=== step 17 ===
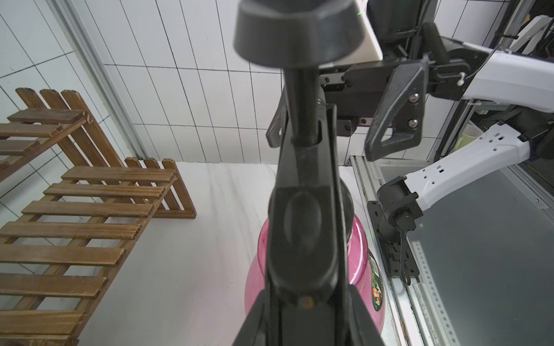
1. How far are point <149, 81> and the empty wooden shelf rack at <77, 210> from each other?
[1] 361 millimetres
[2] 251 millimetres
[1]
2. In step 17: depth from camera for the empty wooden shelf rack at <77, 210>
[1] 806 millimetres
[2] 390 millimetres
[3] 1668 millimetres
[2]
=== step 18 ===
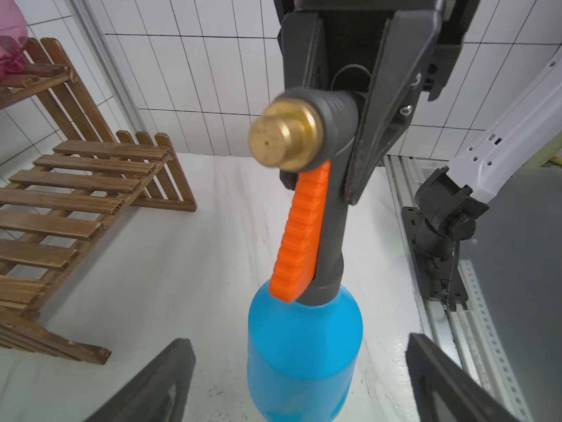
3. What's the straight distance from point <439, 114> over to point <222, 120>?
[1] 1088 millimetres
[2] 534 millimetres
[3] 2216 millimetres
[2]
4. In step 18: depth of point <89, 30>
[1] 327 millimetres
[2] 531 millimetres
[2]
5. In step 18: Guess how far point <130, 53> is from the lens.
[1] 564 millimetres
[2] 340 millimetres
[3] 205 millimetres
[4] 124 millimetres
[1]
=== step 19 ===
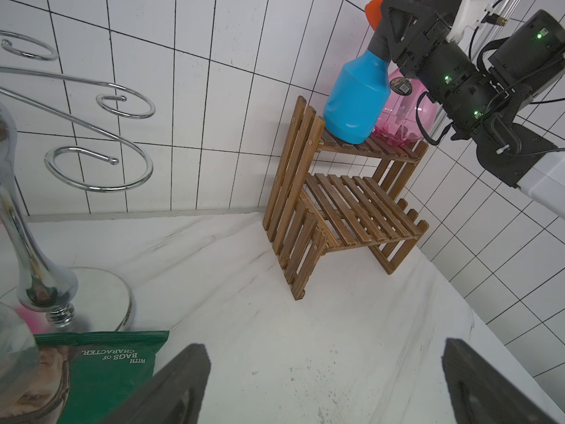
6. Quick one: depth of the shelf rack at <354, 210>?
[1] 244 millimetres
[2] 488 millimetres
[2]
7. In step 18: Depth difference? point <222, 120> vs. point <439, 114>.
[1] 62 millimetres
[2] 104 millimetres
[2]
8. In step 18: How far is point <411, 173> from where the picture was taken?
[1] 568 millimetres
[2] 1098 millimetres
[1]
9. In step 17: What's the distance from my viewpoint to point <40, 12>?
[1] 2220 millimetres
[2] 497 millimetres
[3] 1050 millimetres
[2]
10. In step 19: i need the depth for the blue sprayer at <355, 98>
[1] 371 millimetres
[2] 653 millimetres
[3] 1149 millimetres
[1]
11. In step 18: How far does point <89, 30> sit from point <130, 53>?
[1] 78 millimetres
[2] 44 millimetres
[1]
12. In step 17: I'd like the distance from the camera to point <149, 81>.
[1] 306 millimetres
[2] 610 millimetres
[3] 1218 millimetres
[2]
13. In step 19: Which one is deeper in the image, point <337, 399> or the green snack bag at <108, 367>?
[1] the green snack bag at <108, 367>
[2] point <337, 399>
[2]
